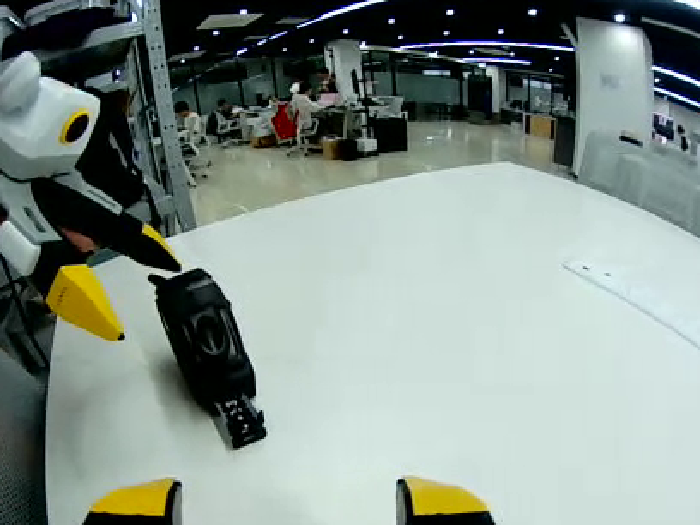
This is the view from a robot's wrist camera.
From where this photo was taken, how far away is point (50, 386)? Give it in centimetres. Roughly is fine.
Point (50, 386) sits about 23 cm away.

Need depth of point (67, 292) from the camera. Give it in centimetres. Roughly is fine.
15 cm, roughly.

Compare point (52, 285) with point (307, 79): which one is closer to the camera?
Point (52, 285).

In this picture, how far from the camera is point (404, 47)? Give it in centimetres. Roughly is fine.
Roughly 569 cm from the viewpoint.

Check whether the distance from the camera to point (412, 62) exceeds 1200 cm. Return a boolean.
False

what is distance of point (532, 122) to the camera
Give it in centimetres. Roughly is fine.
About 547 cm from the camera.

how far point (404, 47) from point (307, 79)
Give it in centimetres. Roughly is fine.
Around 186 cm, point to point.

